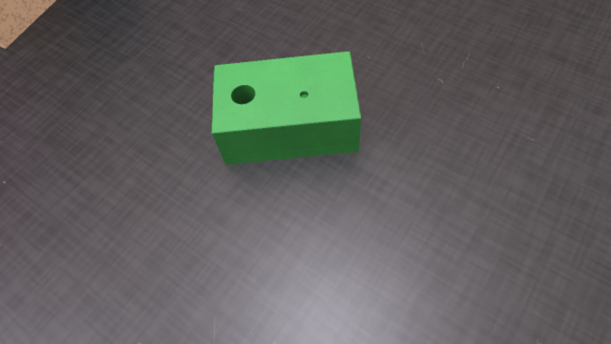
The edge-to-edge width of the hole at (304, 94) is 0.2 inches.
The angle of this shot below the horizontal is 60 deg.
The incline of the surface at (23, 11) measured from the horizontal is 90 deg.
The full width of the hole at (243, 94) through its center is 0.6 inches.
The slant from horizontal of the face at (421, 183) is 0 deg.
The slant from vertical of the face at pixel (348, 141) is 0 deg.
